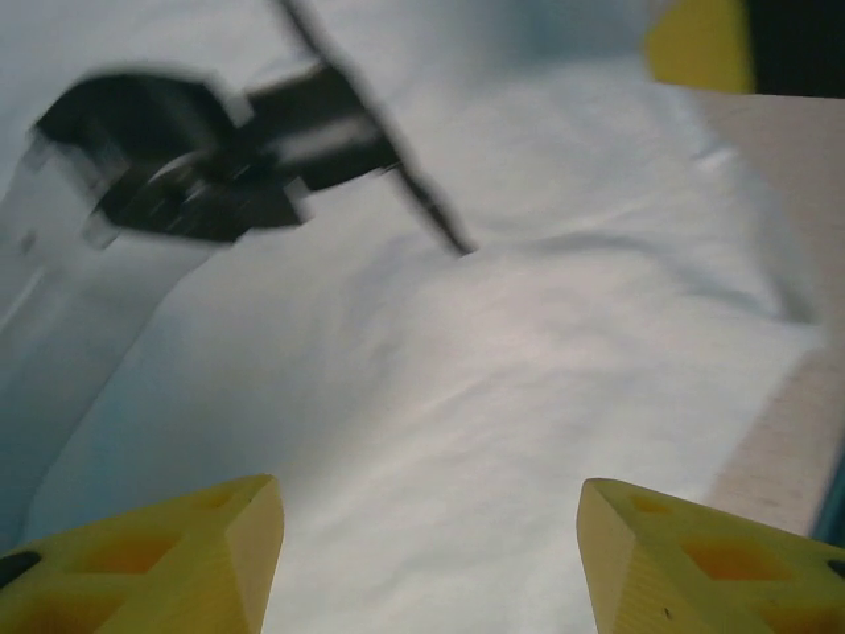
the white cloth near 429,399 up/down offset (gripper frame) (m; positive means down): 0.028
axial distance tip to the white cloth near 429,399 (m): 0.070
